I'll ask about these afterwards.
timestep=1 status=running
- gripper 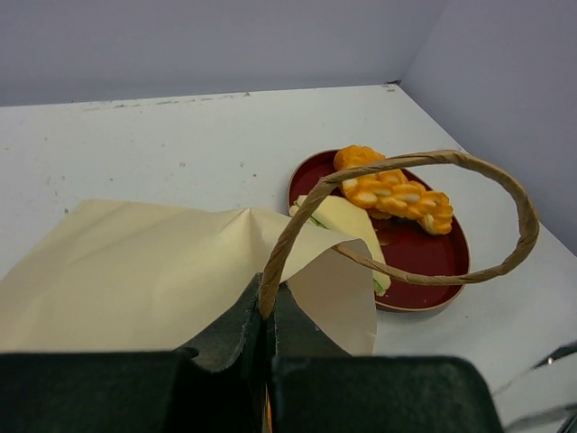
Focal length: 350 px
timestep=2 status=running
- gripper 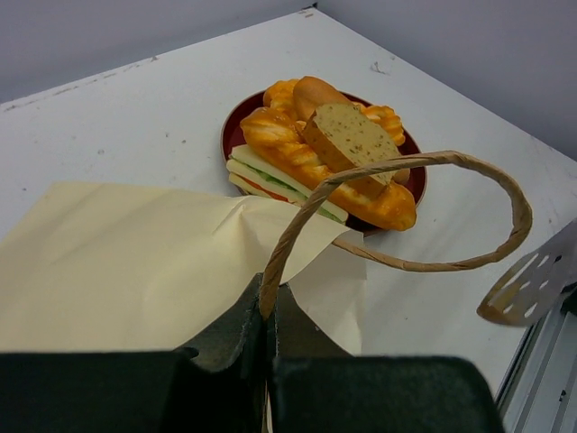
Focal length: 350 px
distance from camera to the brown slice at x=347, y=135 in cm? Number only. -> 36.9
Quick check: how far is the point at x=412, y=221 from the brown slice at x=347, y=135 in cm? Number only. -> 12.6
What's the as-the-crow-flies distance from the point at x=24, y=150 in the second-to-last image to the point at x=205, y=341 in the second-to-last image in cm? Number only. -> 50.5
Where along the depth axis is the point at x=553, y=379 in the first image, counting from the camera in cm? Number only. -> 47.5
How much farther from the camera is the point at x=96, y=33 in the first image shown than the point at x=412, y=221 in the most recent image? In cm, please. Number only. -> 9.6
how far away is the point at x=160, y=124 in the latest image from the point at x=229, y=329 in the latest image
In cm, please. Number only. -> 49.5
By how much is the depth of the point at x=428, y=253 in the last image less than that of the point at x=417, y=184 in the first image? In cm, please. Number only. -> 9.0
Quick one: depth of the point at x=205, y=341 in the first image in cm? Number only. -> 7.9
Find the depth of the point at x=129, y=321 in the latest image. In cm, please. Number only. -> 24.5
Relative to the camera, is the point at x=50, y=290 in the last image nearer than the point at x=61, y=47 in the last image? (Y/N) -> Y
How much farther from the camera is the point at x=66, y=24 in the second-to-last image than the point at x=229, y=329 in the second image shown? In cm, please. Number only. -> 38.6
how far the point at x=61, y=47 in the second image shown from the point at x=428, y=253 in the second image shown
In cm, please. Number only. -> 61.3
